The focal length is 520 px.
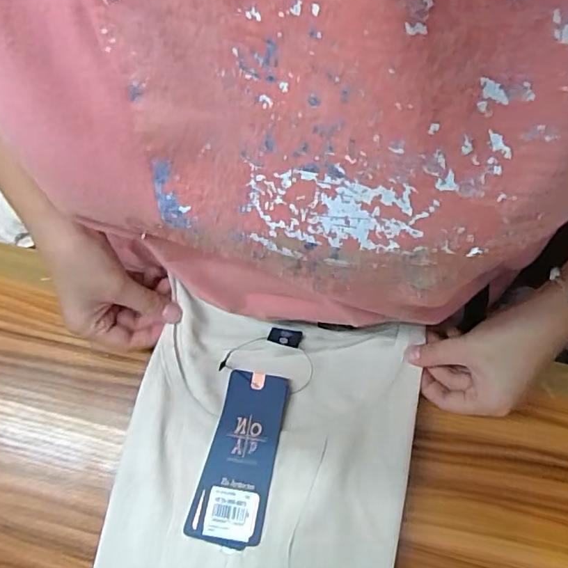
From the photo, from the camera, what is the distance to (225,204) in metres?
0.208

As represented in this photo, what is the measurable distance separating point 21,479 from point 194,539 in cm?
16.1

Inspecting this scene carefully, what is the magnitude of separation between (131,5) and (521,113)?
123 millimetres

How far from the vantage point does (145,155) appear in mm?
200

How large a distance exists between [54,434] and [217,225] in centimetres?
30.6

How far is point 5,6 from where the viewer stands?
0.169 m

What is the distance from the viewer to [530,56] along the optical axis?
0.480 feet

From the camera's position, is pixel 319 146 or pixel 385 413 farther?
pixel 385 413

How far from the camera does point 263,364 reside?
1.326 feet

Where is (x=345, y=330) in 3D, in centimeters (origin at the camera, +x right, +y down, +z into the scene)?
(5.0, 3.8, 41.6)

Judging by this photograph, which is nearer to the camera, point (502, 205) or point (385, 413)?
point (502, 205)

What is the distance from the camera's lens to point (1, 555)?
1.341 ft

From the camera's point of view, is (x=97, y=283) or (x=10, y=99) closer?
(x=10, y=99)

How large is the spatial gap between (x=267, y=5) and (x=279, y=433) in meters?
0.302

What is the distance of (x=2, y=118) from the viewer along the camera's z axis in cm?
20.9

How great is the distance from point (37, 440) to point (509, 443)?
0.380 metres

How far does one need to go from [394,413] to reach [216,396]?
0.137m

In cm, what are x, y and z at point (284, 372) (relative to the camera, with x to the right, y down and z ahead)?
(0.1, 6.9, 40.4)

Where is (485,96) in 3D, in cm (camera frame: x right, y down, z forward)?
(6.1, -5.6, 15.5)

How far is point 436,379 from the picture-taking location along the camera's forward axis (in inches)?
15.83

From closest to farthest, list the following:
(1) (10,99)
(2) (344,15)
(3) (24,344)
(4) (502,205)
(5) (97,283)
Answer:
(2) (344,15), (4) (502,205), (1) (10,99), (5) (97,283), (3) (24,344)

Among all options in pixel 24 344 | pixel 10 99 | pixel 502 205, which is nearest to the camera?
pixel 502 205

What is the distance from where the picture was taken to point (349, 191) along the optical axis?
0.190m
